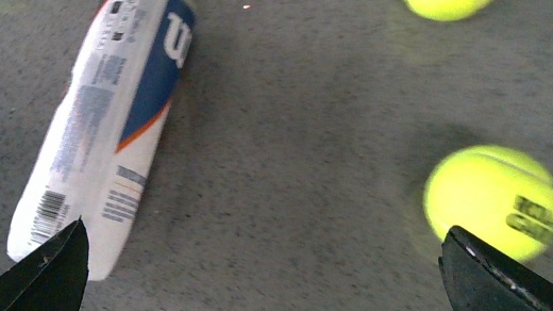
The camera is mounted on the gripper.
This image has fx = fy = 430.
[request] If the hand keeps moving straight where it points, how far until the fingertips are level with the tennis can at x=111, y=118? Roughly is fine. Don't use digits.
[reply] Seven inches
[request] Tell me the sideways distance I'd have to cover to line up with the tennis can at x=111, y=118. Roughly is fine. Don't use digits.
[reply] Left: three inches
